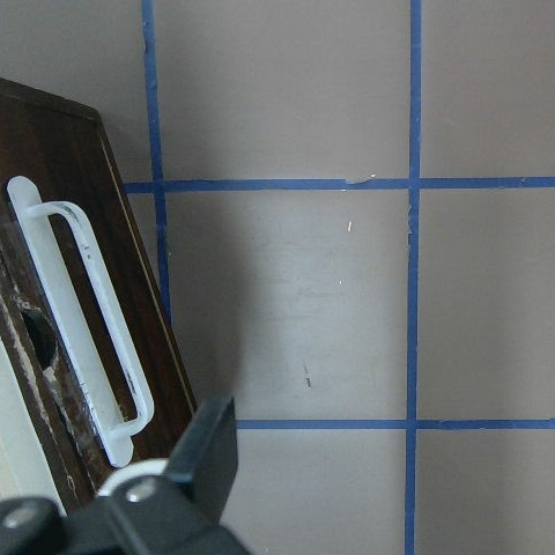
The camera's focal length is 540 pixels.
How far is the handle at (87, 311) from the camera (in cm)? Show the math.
Physical span ≈ 16.2 cm
Endpoints: (46, 202), (133, 434)
Apparent span = √((133 − 46)² + (434 − 202)²) = 248 px
Distance = focal length × physical span / apparent span = 540 × 16.2 / 248 = 35.3 cm
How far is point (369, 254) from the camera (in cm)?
50.6
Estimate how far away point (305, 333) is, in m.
0.519
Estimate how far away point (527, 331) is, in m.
0.516
